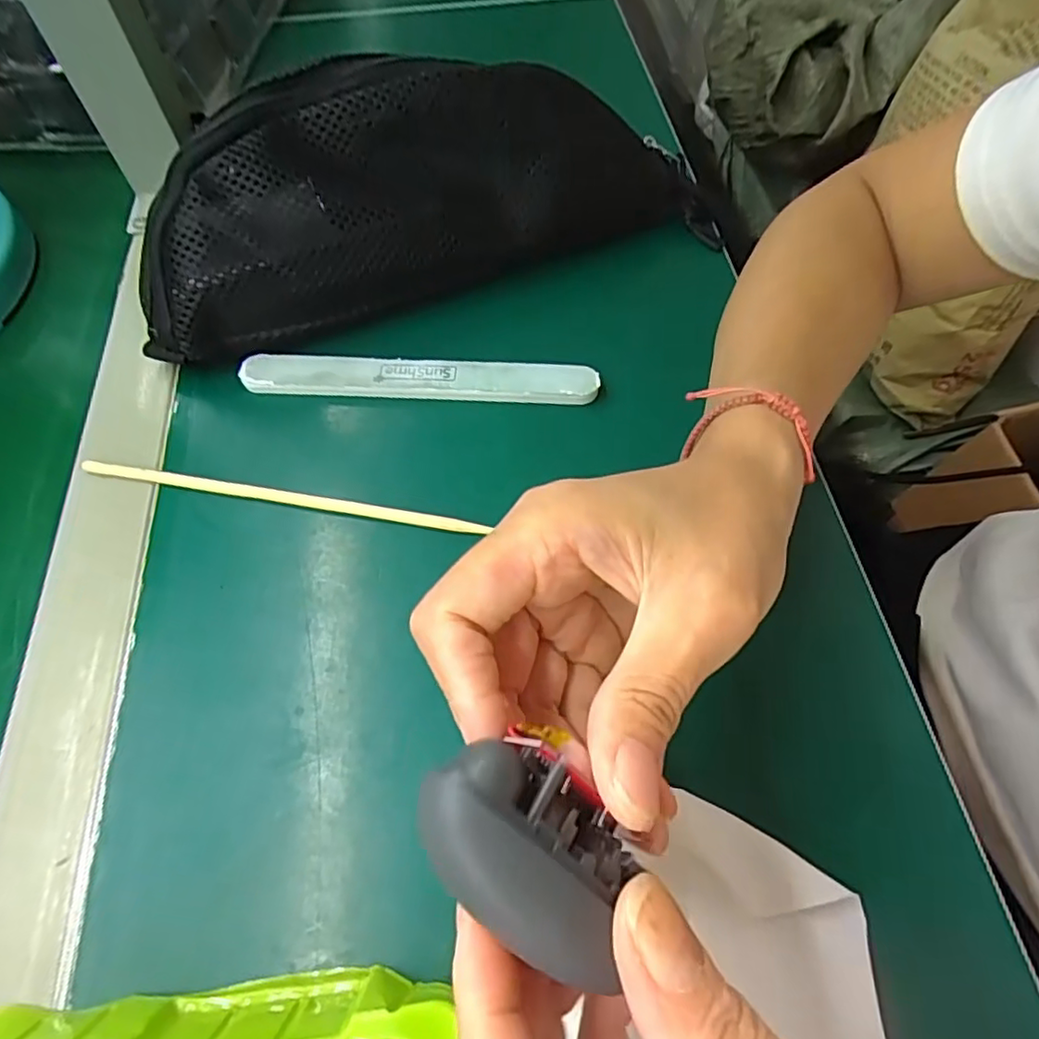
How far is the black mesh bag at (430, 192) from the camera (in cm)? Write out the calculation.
Edge pixels: (138, 295), (679, 160)
True size ≈ 27.6 cm
Size in pixels = sqrt((679 - 138)^2 + (295 - 160)^2) = 558 px
Focal length ≈ 620 px
Distance from the camera = focal length * true size / size in pixels = 620 * 27.6 / 558 = 30.7 cm
